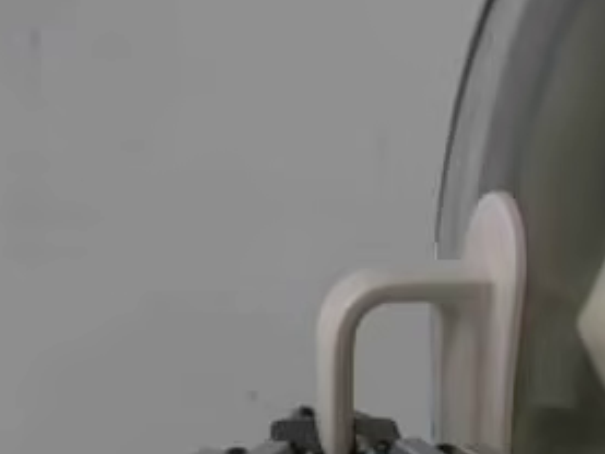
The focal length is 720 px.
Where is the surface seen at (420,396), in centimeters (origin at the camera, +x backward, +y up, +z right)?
(-47.6, -11.3, 7.9)

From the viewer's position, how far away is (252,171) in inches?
18.16

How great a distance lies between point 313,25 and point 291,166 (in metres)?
0.089

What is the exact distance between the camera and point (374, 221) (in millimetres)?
466

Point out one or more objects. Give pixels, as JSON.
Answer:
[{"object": "cream bar handle", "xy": [337, 356]}]

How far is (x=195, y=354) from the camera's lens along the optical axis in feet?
1.550

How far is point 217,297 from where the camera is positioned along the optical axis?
0.469m

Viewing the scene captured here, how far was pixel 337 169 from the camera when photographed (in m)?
0.462

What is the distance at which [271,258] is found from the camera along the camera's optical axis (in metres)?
0.467

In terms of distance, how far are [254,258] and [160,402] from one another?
116 millimetres

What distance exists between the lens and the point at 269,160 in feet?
1.511

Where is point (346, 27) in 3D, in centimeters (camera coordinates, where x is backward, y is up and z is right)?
(-45.3, 12.4, 2.7)

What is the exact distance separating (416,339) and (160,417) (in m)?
0.179

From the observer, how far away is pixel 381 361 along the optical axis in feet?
1.560

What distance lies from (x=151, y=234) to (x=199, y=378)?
0.101 meters
